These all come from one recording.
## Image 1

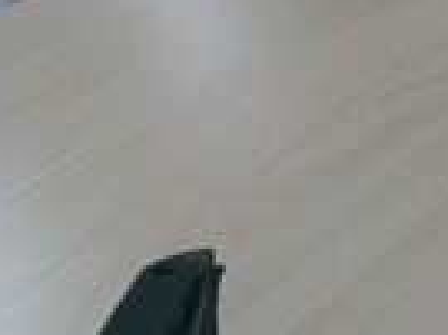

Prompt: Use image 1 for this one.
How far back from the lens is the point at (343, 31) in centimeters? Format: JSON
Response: {"estimate_cm": 39.2}

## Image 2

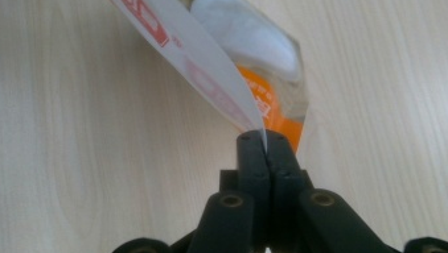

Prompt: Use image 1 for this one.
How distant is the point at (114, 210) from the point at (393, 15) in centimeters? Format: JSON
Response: {"estimate_cm": 19.0}

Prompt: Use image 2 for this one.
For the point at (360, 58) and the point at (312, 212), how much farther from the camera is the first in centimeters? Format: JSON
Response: {"estimate_cm": 18.4}

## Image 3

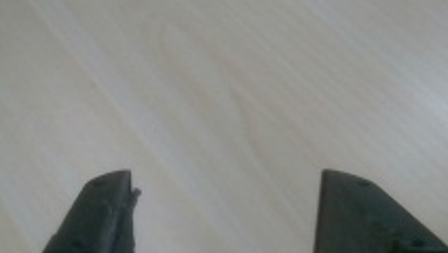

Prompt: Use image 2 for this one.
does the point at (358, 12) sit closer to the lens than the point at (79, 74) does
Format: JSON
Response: {"estimate": false}

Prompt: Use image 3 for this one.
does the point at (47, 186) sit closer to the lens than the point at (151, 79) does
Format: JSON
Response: {"estimate": true}

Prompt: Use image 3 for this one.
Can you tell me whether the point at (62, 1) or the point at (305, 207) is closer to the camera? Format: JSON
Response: {"estimate": "point at (305, 207)"}

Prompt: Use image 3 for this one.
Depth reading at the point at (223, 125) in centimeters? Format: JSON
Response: {"estimate_cm": 26.7}

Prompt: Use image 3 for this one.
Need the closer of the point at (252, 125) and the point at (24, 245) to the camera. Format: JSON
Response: {"estimate": "point at (24, 245)"}

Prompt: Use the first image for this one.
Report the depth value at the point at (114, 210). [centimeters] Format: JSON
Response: {"estimate_cm": 31.4}

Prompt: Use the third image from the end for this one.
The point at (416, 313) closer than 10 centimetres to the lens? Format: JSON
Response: {"estimate": false}

